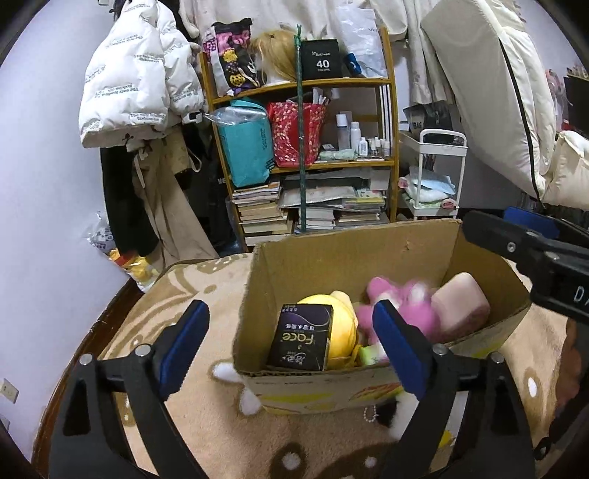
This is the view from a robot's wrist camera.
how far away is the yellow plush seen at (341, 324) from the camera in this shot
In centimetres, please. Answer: Approximately 20.1 cm
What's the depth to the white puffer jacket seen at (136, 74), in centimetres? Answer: Approximately 39.1 cm
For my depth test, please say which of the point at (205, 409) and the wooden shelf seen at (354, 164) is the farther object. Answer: The wooden shelf seen at (354, 164)
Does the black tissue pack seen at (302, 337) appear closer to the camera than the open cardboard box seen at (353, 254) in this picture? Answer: Yes
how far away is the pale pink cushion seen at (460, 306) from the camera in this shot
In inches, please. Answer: Approximately 6.6 in
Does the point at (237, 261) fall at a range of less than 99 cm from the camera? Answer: Yes
